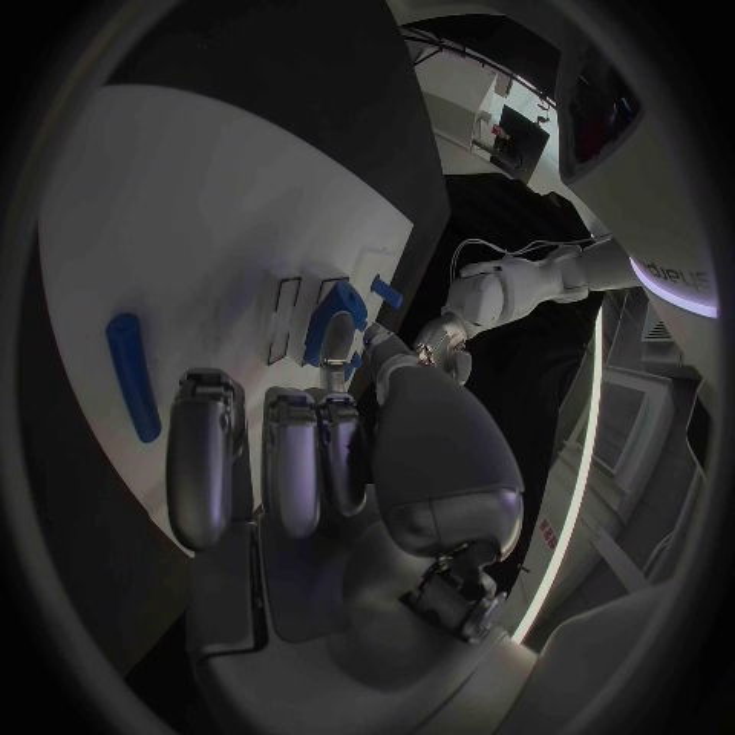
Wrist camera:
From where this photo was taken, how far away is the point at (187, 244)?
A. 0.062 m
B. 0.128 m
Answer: A
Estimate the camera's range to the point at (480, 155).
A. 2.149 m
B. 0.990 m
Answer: B
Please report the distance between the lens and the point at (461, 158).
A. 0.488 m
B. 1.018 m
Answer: B
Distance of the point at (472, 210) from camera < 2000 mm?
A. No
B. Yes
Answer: B
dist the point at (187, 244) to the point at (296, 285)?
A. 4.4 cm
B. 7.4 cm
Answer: B
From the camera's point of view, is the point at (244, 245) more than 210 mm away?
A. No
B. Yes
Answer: A
